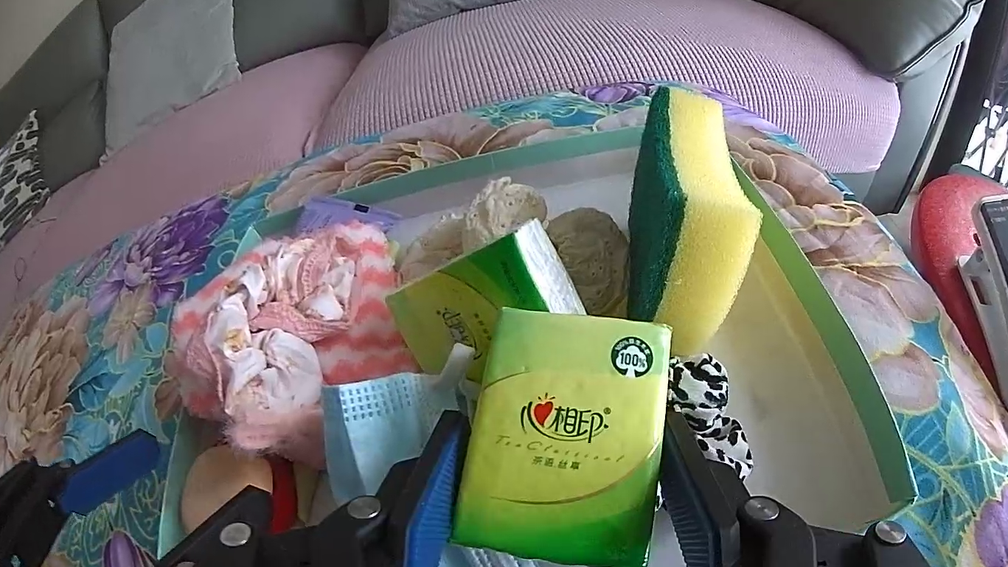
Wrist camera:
After the wrist spins the camera 360 degrees about its viewing axis, where does the green-yellow sponge appear, right or left? Right.
Suppose the photo fades out column by column, beginning on the right. Is the green-yellow sponge gone before the middle of the picture? Yes.
